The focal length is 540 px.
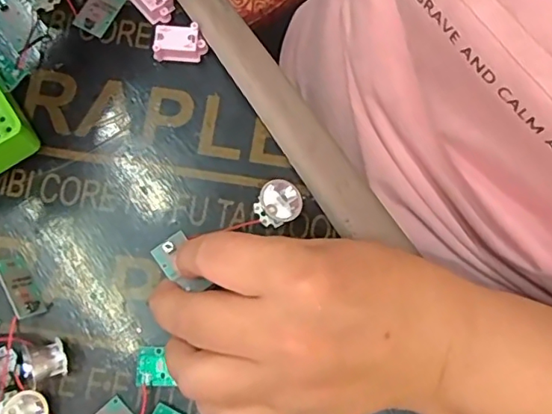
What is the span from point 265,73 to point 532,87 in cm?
15.2

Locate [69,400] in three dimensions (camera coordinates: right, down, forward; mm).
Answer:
(-108, 101, 276)

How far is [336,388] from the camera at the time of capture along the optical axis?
0.753ft

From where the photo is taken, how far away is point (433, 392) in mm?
238

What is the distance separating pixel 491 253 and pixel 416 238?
0.048 meters

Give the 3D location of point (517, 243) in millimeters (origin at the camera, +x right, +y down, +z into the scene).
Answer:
(122, 18, 275)

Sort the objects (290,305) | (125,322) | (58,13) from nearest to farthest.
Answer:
(290,305) < (125,322) < (58,13)

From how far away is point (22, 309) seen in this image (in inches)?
10.67

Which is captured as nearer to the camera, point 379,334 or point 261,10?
point 379,334

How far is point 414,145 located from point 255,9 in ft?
1.248

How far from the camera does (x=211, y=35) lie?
0.306m

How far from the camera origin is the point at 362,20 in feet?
1.064

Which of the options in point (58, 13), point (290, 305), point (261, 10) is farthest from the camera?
point (261, 10)

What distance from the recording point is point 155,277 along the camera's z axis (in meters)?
0.290

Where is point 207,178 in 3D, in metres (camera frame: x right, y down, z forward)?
(-0.039, -0.016, 0.303)

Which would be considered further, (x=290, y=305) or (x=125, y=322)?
(x=125, y=322)

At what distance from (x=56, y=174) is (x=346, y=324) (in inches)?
7.25

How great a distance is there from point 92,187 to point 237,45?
0.116 metres

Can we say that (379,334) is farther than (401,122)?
No

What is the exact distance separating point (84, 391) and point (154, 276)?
69mm

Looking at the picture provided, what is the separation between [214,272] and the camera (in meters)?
0.232

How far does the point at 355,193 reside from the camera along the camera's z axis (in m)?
0.294

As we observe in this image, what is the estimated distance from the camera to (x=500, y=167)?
242 mm
